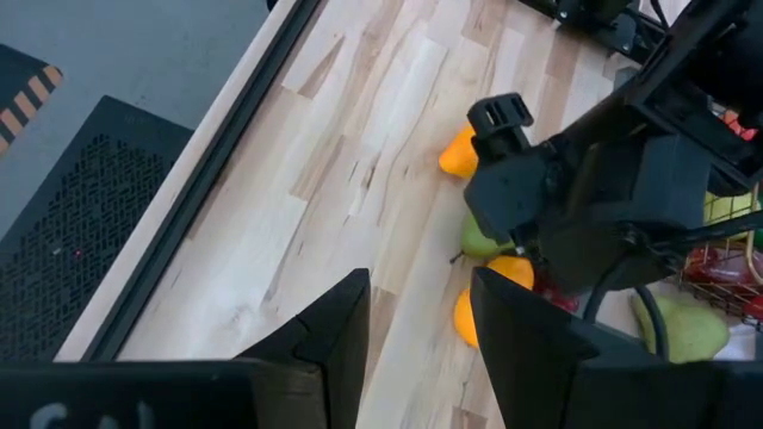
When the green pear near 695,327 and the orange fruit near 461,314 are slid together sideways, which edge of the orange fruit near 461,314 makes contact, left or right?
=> Right
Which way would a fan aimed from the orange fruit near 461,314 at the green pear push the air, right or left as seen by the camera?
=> Right
